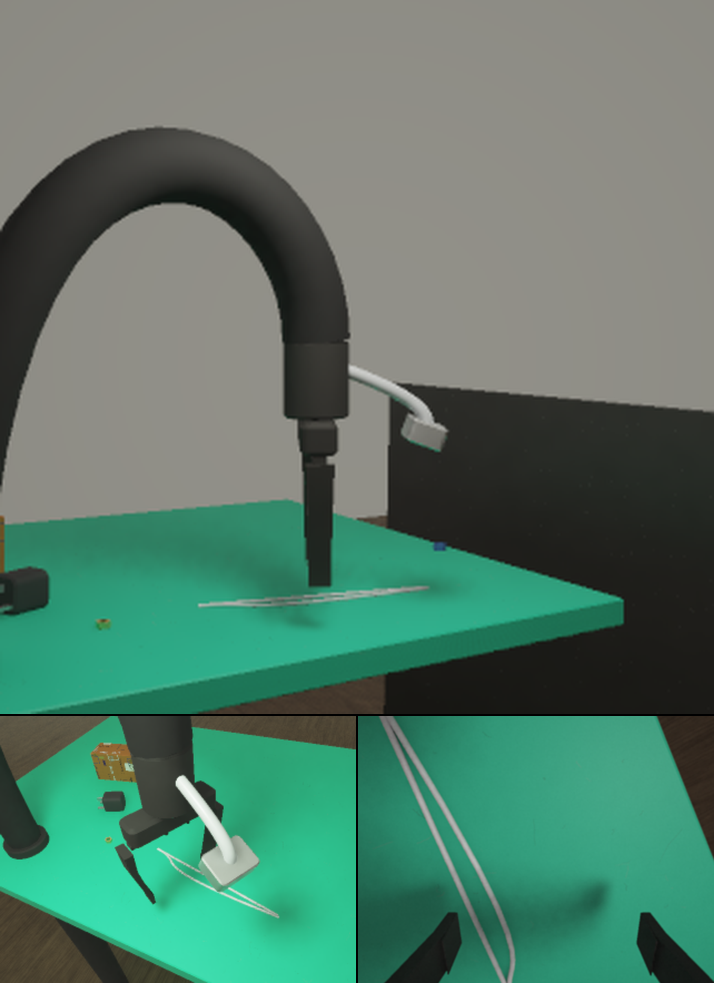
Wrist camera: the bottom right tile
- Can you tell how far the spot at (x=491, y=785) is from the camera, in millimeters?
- Depth: 174 millimeters.
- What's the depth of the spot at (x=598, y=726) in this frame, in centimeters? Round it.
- Somewhere near 16 centimeters.
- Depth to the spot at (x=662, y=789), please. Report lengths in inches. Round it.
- I'd say 7 inches.
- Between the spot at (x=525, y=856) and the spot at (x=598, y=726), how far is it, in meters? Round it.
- Looks like 0.10 meters.
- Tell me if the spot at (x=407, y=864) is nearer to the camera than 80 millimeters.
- No.
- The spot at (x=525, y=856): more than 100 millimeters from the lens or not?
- Yes.
